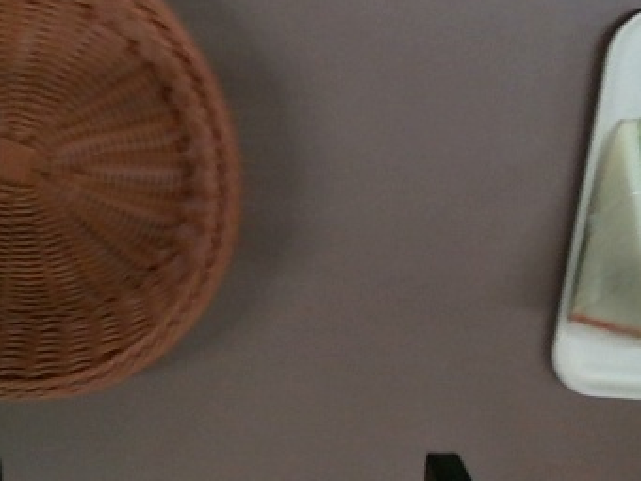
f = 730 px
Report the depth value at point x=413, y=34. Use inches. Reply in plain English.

Seen from the camera, point x=413, y=34 lies at a depth of 17.7 inches.

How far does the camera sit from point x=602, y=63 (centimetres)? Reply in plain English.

Relative to the camera, point x=602, y=63 sits at a depth of 45.4 centimetres.

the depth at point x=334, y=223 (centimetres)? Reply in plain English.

Point x=334, y=223 appears at a camera distance of 49.1 centimetres.

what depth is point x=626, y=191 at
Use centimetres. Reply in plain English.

Point x=626, y=191 appears at a camera distance of 45.1 centimetres.

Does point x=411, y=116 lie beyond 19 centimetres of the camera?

Yep.

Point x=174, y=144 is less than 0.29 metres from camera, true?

Nope.

